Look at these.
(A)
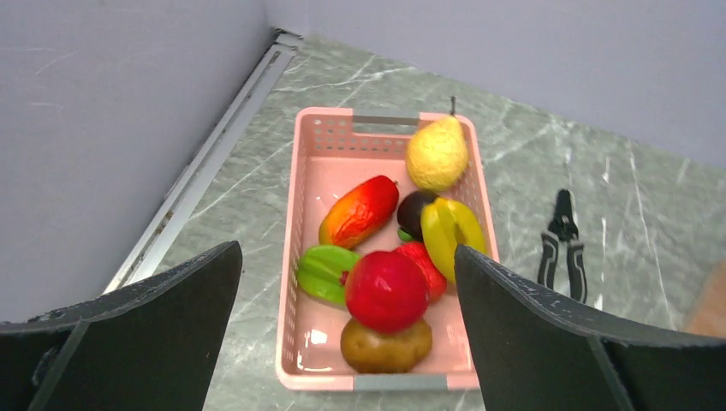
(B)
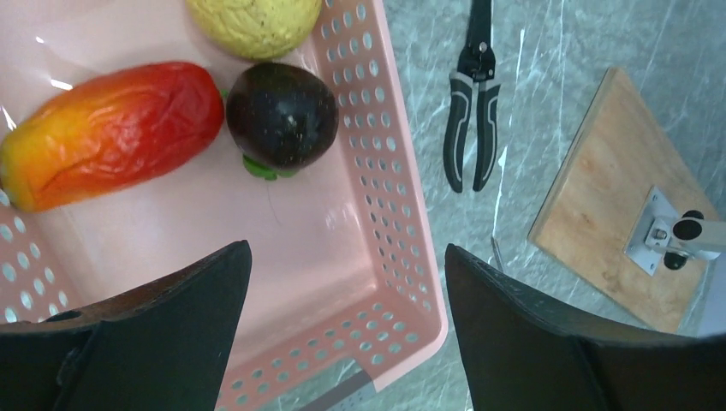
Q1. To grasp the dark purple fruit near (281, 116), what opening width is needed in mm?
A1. Around 63 millimetres

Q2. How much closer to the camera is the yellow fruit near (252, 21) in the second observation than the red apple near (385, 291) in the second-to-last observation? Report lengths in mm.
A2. 133 millimetres

